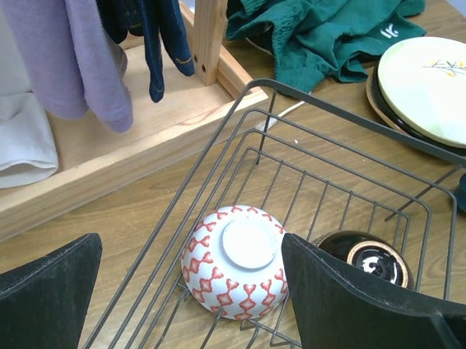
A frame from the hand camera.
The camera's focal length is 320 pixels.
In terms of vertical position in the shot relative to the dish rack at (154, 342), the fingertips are further up.
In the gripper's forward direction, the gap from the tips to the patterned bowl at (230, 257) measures 0.060 m.
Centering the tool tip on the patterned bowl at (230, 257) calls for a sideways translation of 0.029 m right.
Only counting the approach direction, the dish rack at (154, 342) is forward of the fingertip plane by 0.015 m.
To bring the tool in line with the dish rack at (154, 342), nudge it left.
